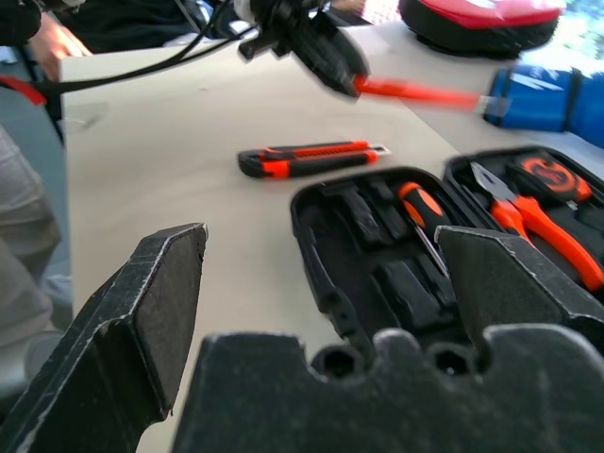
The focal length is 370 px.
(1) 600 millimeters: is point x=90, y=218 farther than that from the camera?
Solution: No.
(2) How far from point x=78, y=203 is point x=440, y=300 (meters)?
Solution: roughly 0.287 meters
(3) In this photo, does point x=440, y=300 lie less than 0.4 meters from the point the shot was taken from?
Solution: Yes.
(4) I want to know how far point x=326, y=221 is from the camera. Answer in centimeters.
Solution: Depth: 28.9 centimeters.
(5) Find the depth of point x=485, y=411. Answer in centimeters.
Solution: It's about 4.5 centimeters away.
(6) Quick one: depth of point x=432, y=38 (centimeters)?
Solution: It's roughly 51.2 centimeters from the lens.
